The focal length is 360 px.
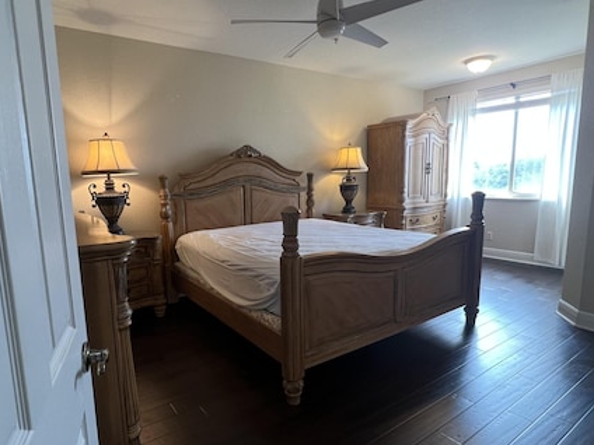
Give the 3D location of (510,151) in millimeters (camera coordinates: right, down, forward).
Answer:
(2861, -943, 5235)

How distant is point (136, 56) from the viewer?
3270 mm

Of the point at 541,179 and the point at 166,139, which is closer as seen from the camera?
the point at 166,139

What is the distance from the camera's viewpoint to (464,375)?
2279 millimetres

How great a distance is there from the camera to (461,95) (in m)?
5.51

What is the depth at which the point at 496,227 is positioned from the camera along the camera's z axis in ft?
17.5

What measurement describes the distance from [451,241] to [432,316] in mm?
576

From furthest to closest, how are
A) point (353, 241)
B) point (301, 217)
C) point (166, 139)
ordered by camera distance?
point (301, 217), point (166, 139), point (353, 241)

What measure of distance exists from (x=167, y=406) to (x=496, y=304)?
3.06 meters

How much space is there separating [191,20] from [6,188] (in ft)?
9.92

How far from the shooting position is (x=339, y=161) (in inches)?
189

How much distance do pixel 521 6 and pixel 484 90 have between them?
2317 millimetres

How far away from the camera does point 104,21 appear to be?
2874 millimetres

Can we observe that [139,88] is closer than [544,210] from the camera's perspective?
Yes

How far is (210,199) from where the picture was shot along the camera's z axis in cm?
369

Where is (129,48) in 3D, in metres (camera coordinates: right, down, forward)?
(-1.53, -1.58, 3.22)

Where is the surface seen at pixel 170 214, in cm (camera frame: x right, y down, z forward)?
(-123, -7, 338)

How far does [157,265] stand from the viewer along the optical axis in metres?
3.21

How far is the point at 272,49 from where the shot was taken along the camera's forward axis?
3.74 meters

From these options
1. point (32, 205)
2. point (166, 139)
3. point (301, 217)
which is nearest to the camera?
point (32, 205)

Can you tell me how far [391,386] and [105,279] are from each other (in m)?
1.73

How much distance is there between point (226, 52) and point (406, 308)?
3.05 metres

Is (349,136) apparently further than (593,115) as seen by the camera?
Yes
